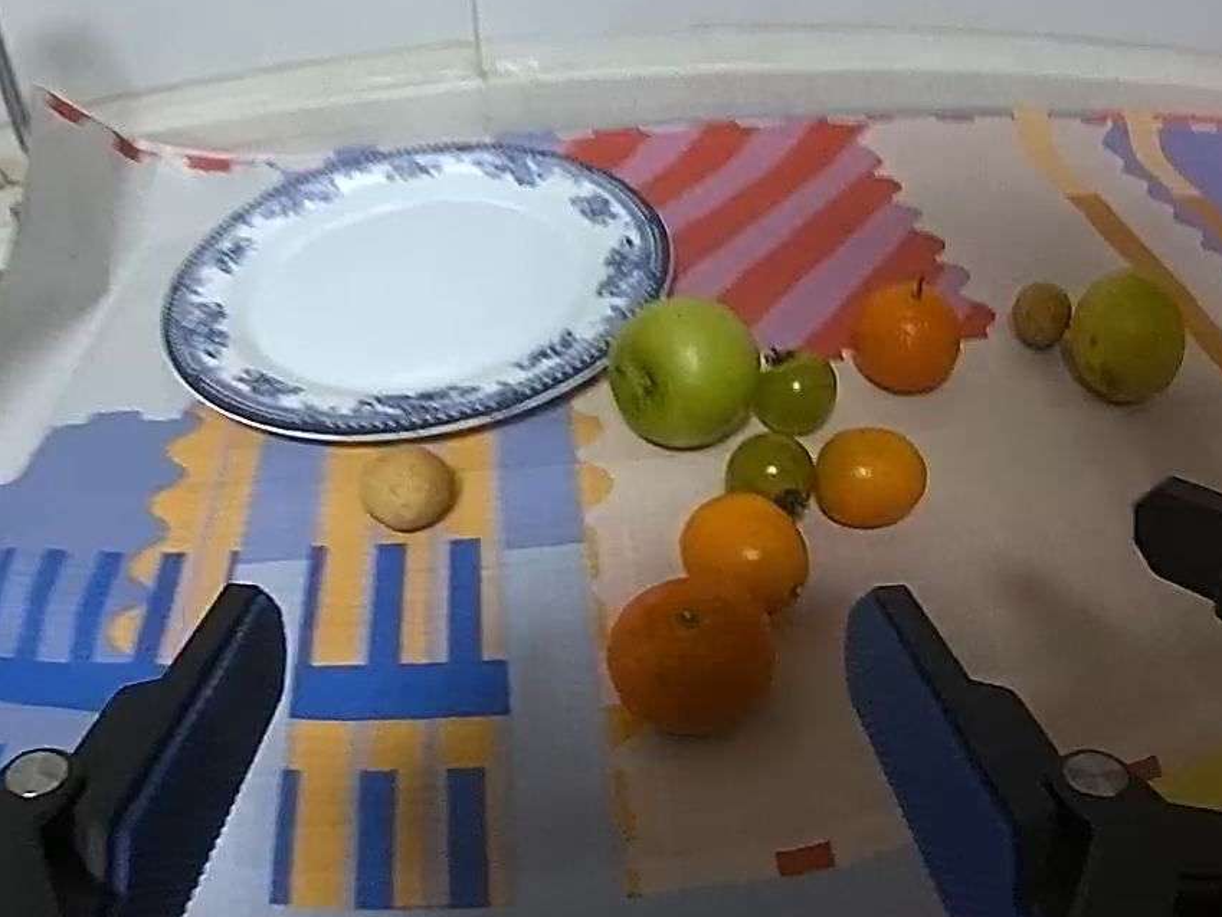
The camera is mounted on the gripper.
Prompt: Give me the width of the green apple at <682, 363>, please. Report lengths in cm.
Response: Approximately 4.8 centimeters.

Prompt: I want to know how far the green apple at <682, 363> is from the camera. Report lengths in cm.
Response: Estimated at 27.3 centimeters.

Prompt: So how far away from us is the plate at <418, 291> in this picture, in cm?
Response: Estimated at 37.4 centimeters.

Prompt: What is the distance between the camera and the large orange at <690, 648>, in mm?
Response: Maybe 202 millimeters.

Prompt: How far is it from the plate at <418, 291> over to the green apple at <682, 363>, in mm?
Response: It comes to 145 millimeters.

